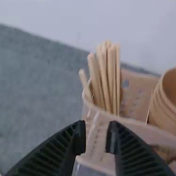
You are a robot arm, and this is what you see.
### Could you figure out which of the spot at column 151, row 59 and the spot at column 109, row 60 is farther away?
the spot at column 151, row 59

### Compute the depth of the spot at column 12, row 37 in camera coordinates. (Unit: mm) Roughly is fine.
approx. 512mm

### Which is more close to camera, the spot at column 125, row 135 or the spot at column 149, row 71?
the spot at column 125, row 135

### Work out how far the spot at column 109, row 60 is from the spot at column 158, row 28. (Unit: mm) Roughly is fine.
approx. 249mm

